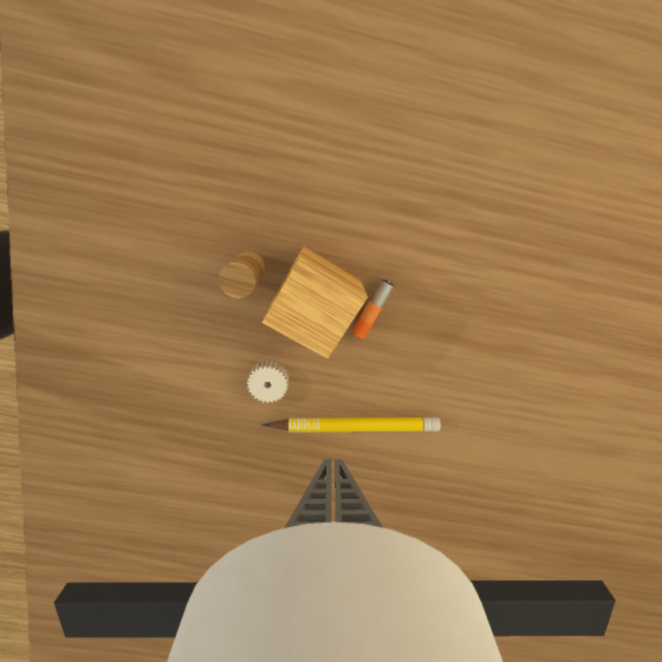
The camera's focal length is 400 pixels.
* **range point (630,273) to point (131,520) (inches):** 17.5
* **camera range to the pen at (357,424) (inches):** 12.1
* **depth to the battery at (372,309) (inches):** 10.9
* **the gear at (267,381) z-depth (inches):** 11.5
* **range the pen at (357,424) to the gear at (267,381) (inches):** 3.1
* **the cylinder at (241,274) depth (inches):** 9.1
